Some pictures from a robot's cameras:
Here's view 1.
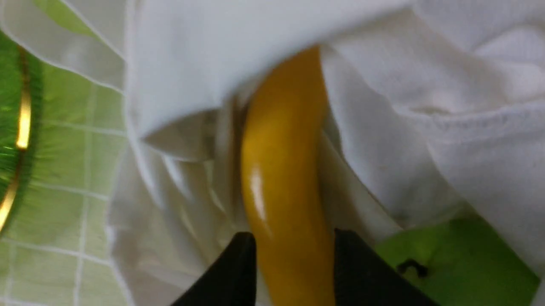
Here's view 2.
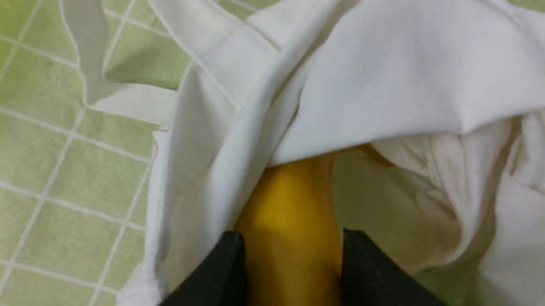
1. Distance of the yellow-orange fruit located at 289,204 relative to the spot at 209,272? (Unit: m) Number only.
0.039
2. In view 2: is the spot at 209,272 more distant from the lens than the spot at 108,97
No
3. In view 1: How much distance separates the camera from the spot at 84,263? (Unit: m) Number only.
0.249
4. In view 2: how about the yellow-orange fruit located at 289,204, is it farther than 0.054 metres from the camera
Yes
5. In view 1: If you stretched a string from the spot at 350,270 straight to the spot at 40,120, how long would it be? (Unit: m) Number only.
0.231
